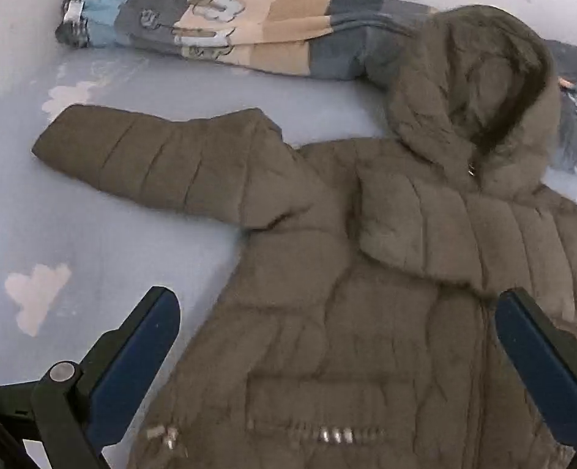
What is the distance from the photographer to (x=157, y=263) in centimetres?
42.5

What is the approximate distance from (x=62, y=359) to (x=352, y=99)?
2.065ft

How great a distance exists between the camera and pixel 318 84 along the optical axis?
0.69 meters

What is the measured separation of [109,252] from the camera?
0.43 metres

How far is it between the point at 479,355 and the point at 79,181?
55.5 centimetres

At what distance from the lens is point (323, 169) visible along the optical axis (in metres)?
0.48

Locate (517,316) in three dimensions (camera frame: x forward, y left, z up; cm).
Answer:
(8.9, -6.2, -2.5)

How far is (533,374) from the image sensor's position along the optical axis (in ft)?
0.25

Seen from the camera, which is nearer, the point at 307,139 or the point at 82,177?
the point at 82,177

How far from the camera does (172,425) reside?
28.0 centimetres

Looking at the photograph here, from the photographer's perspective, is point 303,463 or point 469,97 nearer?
point 303,463

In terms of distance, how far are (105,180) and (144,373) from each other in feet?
1.50

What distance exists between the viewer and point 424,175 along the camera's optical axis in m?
0.50

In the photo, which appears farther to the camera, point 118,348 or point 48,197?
point 48,197

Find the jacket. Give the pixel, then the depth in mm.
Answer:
(390, 353), 329 mm

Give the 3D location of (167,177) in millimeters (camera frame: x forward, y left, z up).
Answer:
(471, 158, 70)

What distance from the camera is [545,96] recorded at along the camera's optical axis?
1.434ft

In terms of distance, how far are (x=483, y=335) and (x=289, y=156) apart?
0.999 ft
